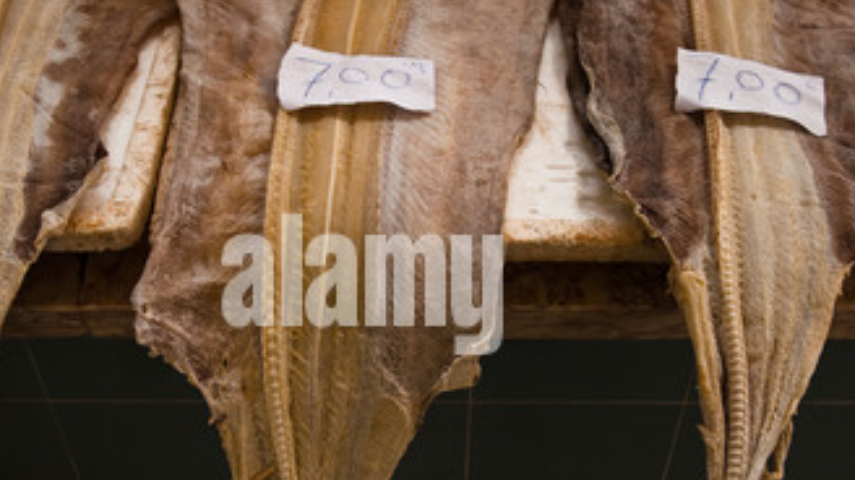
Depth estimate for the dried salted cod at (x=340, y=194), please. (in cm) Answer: 92.3
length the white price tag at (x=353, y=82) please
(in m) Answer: 0.097
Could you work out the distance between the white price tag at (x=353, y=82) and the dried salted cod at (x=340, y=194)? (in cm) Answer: 8.7
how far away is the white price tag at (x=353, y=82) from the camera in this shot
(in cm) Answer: 96.9
